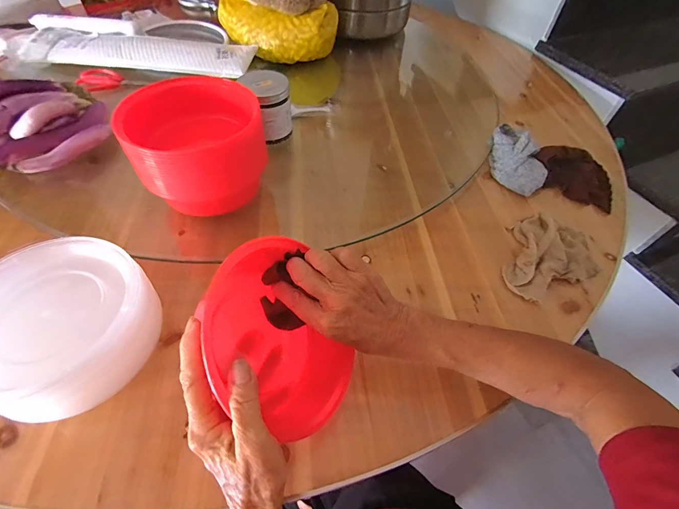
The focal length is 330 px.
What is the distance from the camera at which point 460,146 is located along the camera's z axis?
0.65 metres

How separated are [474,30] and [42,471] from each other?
4.220 ft

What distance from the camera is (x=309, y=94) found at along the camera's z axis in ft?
2.68

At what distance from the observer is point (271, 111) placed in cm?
54.2

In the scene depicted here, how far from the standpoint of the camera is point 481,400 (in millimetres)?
364

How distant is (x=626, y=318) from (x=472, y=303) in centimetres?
80.3

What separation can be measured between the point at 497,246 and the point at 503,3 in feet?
2.95

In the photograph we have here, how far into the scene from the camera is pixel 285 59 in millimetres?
735

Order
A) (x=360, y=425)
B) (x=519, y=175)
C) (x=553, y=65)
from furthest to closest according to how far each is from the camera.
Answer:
1. (x=553, y=65)
2. (x=519, y=175)
3. (x=360, y=425)

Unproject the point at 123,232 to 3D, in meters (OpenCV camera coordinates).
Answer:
(-0.308, -0.032, 0.478)

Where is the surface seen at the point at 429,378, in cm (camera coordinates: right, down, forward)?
(10.3, 14.1, 37.9)

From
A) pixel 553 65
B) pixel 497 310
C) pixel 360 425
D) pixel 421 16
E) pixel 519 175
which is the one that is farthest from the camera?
pixel 421 16

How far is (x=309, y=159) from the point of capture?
0.61 m

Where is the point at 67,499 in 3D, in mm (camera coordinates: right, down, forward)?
(-249, 224, 311)

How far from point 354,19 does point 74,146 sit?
70.0 centimetres

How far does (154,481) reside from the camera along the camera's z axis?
318 millimetres

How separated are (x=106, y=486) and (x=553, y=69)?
1.21m

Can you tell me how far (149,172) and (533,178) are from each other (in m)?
0.57

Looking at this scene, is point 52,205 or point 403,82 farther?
point 403,82

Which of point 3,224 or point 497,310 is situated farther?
point 3,224

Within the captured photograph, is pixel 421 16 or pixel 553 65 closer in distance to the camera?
pixel 553 65

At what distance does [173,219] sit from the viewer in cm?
51.1

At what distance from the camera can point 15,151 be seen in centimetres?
49.7
